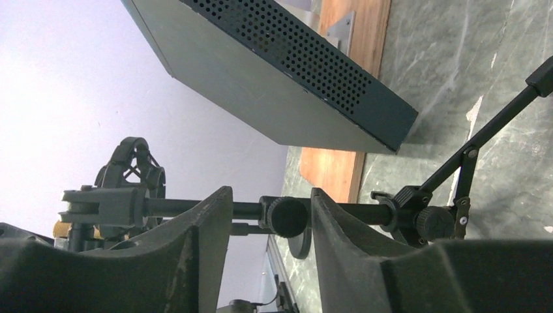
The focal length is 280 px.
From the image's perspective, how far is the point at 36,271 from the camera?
0.036 m

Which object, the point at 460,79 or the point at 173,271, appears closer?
the point at 173,271

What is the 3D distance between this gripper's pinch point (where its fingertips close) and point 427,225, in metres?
0.098

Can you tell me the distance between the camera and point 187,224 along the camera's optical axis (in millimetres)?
91

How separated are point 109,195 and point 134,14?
0.240m

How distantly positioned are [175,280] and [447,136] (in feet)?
0.777

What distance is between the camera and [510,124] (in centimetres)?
18.5

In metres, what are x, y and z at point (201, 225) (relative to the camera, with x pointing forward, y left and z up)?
(0.093, 0.026, -0.023)

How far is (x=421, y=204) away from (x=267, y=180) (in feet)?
2.013

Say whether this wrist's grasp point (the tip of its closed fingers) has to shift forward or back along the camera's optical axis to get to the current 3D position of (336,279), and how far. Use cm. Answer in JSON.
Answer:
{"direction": "back", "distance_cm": 7.3}

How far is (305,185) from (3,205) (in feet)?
2.303

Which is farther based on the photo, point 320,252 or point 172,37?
point 172,37

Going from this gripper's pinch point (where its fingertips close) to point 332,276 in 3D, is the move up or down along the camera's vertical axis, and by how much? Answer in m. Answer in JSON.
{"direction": "down", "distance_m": 0.017}

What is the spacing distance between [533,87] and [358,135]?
123 mm

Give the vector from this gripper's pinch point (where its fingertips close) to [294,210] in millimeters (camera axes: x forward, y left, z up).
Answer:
(3, -13, -11)

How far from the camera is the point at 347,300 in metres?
0.065

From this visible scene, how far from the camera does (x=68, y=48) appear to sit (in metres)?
0.602

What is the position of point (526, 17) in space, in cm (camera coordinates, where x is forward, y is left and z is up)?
(18.1, -15.9, 8.9)

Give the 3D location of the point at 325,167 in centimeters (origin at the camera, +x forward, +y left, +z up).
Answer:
(44.7, -6.9, -1.9)

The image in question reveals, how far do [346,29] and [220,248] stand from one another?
37.1 cm

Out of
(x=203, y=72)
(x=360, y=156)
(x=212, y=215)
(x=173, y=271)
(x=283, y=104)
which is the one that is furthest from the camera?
(x=203, y=72)

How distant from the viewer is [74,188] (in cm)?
67.7

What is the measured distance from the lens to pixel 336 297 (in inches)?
3.04

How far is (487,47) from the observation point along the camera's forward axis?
0.674 ft

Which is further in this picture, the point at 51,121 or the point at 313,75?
the point at 51,121

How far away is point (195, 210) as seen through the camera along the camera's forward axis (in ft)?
0.340

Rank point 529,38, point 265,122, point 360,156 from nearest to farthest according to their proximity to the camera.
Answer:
point 529,38 → point 360,156 → point 265,122
